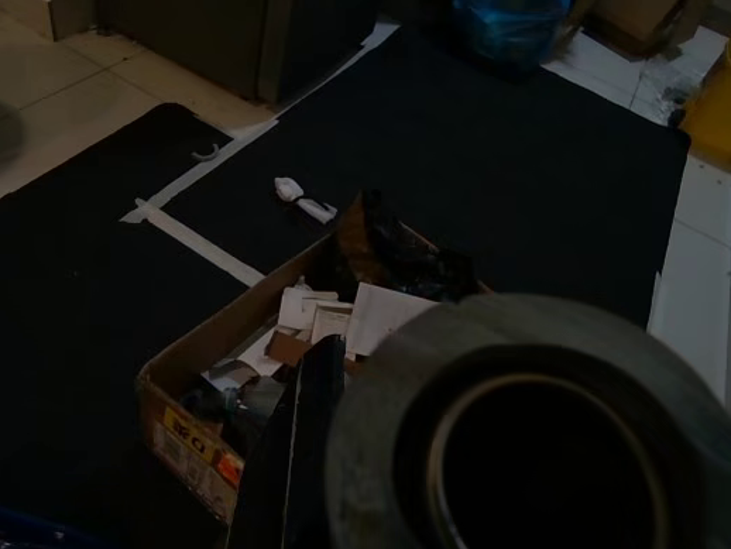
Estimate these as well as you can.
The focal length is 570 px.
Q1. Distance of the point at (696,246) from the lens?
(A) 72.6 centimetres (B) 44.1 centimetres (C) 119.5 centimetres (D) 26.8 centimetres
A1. (C)

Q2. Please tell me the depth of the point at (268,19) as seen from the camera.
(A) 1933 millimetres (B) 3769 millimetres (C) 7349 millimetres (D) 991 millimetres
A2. (D)

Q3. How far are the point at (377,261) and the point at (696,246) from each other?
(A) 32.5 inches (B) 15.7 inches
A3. (A)

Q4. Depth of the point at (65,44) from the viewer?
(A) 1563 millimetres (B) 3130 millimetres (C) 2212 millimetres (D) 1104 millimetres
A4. (D)

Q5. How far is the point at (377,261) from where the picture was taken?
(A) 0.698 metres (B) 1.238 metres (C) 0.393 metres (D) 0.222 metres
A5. (A)

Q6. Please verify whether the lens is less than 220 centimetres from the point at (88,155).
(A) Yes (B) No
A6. (A)

